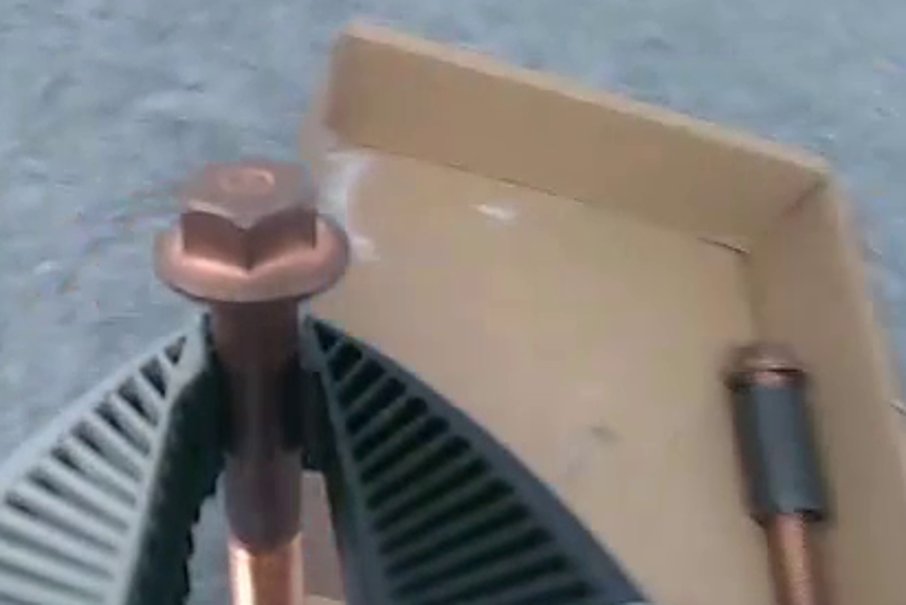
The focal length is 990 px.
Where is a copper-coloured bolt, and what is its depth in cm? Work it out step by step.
Pixel: (788, 500)
Endpoints: (749, 494), (823, 482)
Size in pixels = sqrt((823 - 749)^2 + (494 - 482)^2) = 75 px
True size: about 1.9 cm
Depth = focal length * true size / size in pixels = 990 * 1.9 / 75 = 25.1 cm
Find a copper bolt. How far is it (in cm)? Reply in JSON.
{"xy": [249, 251], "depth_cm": 10.2}
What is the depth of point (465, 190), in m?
0.303
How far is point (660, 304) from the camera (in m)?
0.297
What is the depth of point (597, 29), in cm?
38.3
